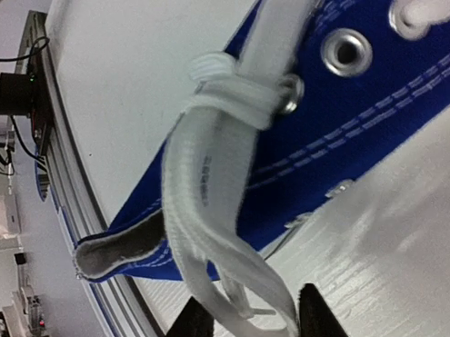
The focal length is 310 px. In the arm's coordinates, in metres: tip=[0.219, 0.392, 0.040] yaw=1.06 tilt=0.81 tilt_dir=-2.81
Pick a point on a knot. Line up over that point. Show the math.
Knot: at (252, 101)
Spot straight below the gripper: (263, 295)
Gap right in the picture ≈ 0.018 m, ignoring height (the point only appears left of the landing spot because of the viewpoint)
Gap up in the picture ≈ 0.057 m
Picture right, in the arm's axes = (cos(yaw), sin(yaw)) = (cos(1.06), sin(1.06)) = (0.489, 0.872)
Picture up, in the arm's axes = (-sin(yaw), cos(yaw)) = (-0.872, 0.489)
Move = gap right × picture right + gap up × picture up = 0.018 × (0.489, 0.872) + 0.057 × (-0.872, 0.489) = (-0.041, 0.044) m
Target = tip + move = (0.219, 0.392) + (-0.041, 0.044) = (0.178, 0.436) m
Length of the move = √((-0.041)² + 0.044²) = 0.060 m
Lined up to begin with (within 0.02 m)? 0.060 ≥ 0.02, so no
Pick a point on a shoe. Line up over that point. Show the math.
Shoe: at (425, 5)
Spot straight below the gripper: (263, 295)
Gap right in the picture ≈ 0.053 m
Gap up in the picture ≈ 0.075 m
Picture right, in the arm's axes = (cos(yaw), sin(yaw)) = (cos(1.06), sin(1.06)) = (0.489, 0.872)
Picture up, in the arm's axes = (-sin(yaw), cos(yaw)) = (-0.872, 0.489)
Move = gap right × picture right + gap up × picture up = 0.053 × (0.489, 0.872) + 0.075 × (-0.872, 0.489) = (-0.039, 0.083) m
Target = tip + move = (0.219, 0.392) + (-0.039, 0.083) = (0.180, 0.475) m
Length of the move = √((-0.039)² + 0.083²) = 0.092 m
Lined up to begin with (within 0.02 m)? 0.092 ≥ 0.02, so no
